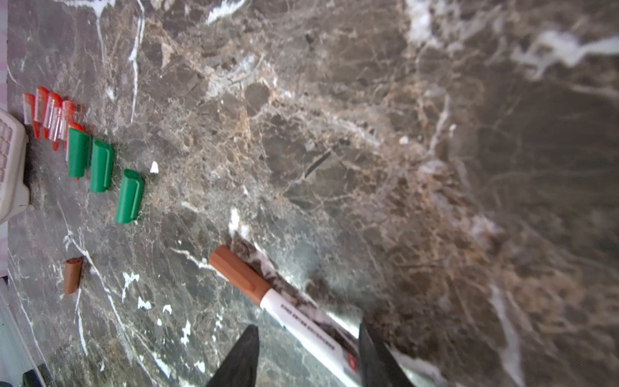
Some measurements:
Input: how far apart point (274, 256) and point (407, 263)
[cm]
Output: 6.5
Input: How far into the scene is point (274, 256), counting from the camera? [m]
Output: 0.117
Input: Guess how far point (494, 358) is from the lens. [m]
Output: 0.077
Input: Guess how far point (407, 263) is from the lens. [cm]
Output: 8.8
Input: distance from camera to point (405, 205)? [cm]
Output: 8.7
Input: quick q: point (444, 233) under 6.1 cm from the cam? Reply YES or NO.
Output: NO
